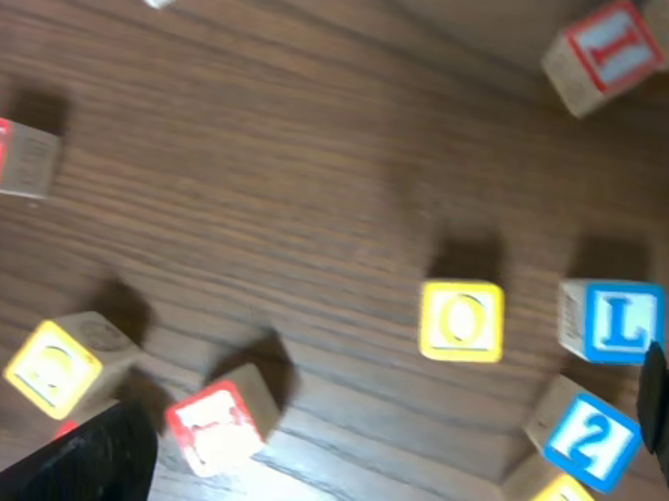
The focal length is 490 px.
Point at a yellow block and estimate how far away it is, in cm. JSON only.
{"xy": [53, 370], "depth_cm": 19.0}
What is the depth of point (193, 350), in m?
0.221
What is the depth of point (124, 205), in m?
0.222
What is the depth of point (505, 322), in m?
0.217
